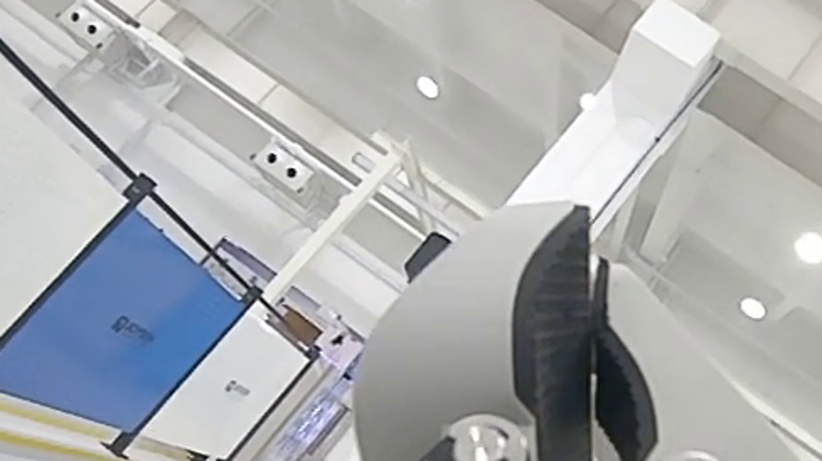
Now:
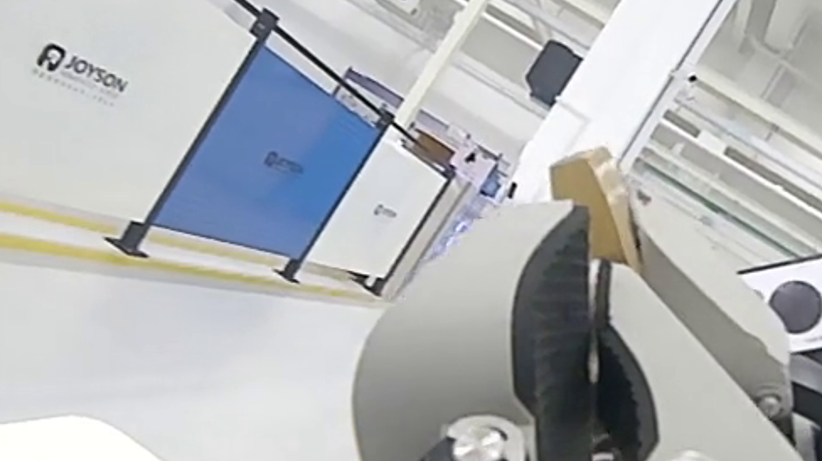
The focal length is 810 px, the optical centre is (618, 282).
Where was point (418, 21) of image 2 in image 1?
[303, 199]
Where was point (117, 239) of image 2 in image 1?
out of view
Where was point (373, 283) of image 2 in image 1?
out of view
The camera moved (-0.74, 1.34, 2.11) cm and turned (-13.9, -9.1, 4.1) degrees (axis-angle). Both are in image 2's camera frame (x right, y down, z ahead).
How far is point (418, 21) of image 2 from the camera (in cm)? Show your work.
Same point in image 1: (303, 199)
Lens distortion: small
Without the rotation = (303, 199) rotated by (13.9, 9.1, -4.1) degrees = (420, 19)
Parallax in x = 420 − 418 = 2 px, too small to triangulate
Estimated depth ≈ 710.8 cm
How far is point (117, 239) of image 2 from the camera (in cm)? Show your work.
Same point in image 1: out of view, so can't triangulate
Estimated depth ≈ 344.4 cm
